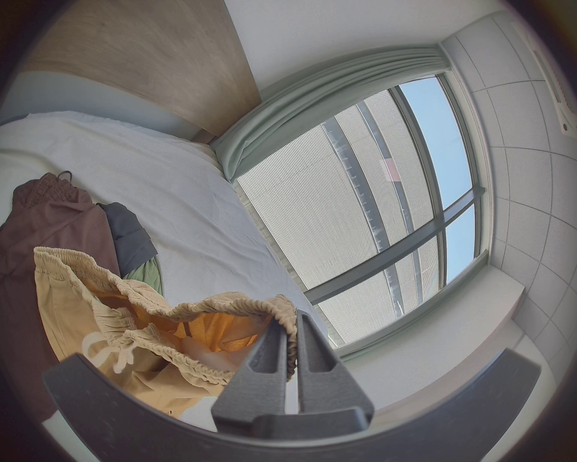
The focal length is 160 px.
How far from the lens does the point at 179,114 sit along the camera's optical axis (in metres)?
0.519

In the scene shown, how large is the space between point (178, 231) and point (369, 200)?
135.9 cm

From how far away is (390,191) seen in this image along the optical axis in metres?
1.226

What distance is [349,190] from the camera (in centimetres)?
121.0

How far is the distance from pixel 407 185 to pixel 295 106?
1.201 meters

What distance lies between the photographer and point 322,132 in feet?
3.398

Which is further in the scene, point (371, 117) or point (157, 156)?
point (371, 117)

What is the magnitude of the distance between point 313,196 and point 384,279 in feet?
3.709

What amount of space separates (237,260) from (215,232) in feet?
0.501

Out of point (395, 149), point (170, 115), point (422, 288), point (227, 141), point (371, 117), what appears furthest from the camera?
point (422, 288)

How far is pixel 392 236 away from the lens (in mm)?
1386

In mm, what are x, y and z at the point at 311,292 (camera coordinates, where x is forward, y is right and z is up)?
(1524, 233, -625)

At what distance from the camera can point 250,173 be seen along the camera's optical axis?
1119 mm

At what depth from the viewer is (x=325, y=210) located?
1263 mm

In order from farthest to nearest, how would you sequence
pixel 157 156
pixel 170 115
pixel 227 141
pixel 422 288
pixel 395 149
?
pixel 422 288, pixel 395 149, pixel 227 141, pixel 170 115, pixel 157 156

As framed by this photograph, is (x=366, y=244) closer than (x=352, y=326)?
Yes

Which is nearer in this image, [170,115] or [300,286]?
[170,115]

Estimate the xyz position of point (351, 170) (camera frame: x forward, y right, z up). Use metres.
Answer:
(1.153, 0.506, 0.488)

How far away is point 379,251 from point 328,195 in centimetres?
81.0

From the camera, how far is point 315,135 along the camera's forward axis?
41.06 inches

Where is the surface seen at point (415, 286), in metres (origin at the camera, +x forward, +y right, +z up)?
(1.480, 1.521, -0.663)

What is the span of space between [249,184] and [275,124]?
473 millimetres

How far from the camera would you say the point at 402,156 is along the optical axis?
1.122 m
